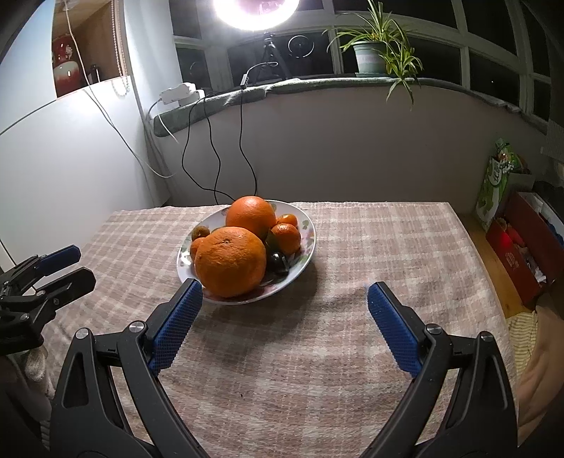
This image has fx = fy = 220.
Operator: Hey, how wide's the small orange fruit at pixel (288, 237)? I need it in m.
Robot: 0.026 m
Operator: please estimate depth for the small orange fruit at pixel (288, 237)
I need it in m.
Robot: 0.236 m
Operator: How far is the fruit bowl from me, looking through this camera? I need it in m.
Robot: 0.214 m
